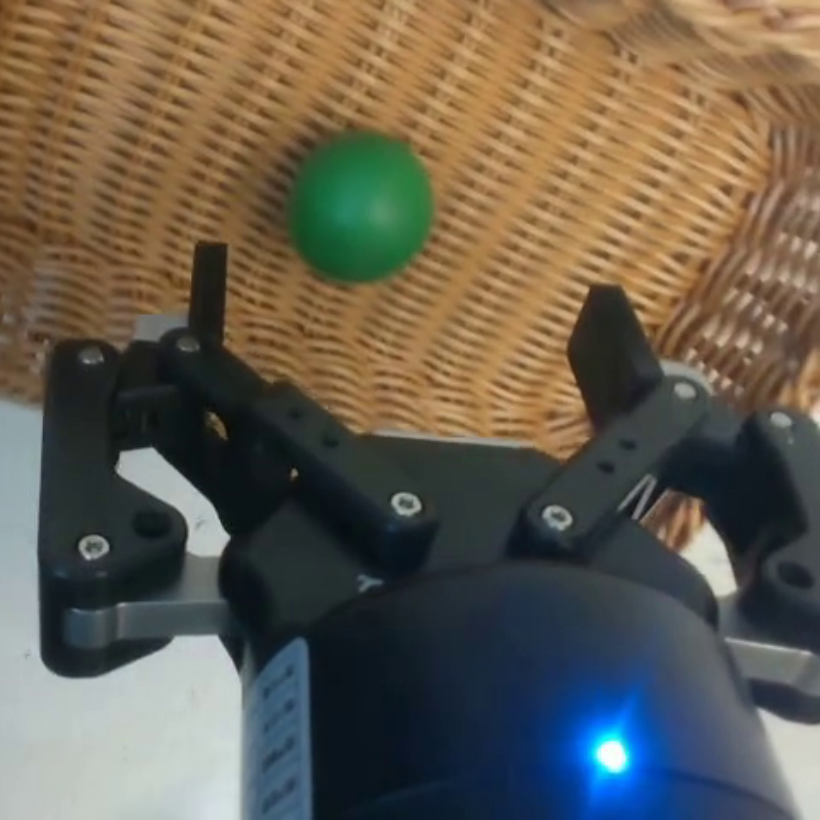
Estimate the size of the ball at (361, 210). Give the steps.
Real span ≈ 4.5 cm
Edges: (361, 130), (361, 282)
Apparent span = 282 - 130 = 152 px
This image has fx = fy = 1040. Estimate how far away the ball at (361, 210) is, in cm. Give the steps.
Depth = focal length · real span / apparent span = 1040 · 4.5 / 152 = 30.8 cm
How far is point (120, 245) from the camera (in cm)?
33.8
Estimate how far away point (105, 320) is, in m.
0.331
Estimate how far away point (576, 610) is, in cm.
11.5
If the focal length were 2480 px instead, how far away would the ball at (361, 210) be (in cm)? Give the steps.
Depth = focal length · real span / apparent span = 2480 · 4.5 / 152 = 73.4 cm
